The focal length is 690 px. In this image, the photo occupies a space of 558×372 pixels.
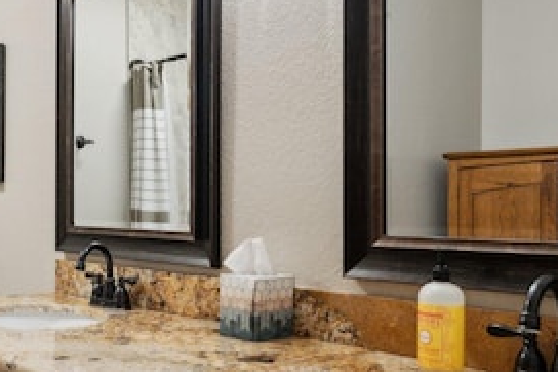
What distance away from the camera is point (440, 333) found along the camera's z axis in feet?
3.90

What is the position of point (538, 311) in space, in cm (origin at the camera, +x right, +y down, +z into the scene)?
(37, 18, 109)

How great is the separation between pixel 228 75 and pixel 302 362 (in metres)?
0.75

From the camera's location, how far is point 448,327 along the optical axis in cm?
118

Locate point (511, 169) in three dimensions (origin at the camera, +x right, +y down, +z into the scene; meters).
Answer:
(0.38, -0.03, 1.24)

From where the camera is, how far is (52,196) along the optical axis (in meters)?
2.22

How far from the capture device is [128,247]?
192 cm

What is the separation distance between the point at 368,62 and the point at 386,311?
0.48 metres

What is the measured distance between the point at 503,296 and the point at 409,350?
196mm

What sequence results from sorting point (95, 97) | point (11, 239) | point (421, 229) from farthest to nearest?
point (11, 239) → point (95, 97) → point (421, 229)

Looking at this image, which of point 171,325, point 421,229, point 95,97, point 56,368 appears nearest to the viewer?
point 56,368

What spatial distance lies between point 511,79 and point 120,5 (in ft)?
3.77

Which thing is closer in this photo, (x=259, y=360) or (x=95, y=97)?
(x=259, y=360)

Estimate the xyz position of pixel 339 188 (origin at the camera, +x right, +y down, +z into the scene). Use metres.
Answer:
(0.12, 0.00, 1.47)

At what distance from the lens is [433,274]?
1.25 meters

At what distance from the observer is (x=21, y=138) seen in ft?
7.72

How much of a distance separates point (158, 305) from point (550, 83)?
1071 millimetres

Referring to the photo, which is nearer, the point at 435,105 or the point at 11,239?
the point at 435,105

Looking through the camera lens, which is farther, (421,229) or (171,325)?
(171,325)

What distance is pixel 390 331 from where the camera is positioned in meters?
1.36

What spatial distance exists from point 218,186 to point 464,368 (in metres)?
0.72

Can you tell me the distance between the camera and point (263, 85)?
1611 millimetres

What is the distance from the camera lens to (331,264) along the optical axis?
1.48m
